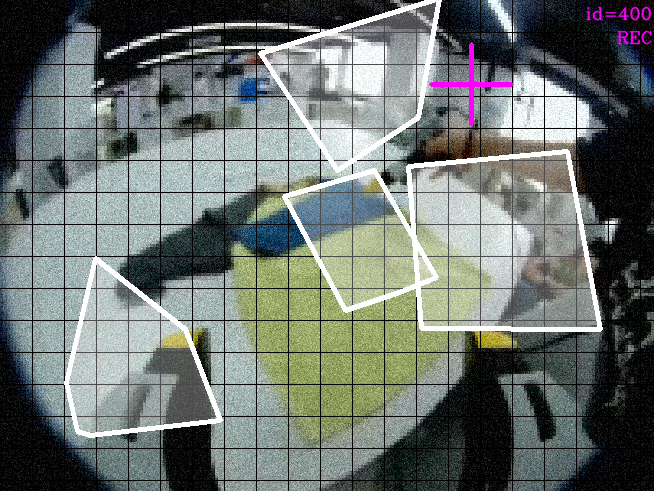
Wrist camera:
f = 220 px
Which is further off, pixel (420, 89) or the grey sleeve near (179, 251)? pixel (420, 89)
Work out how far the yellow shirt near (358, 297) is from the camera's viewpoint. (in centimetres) around 26.8 centimetres
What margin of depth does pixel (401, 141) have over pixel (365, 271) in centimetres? around 282.0 centimetres
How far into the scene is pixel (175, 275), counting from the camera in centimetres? around 24.2 centimetres
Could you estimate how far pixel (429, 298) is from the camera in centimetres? around 27.8 centimetres
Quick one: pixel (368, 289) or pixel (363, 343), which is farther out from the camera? pixel (368, 289)
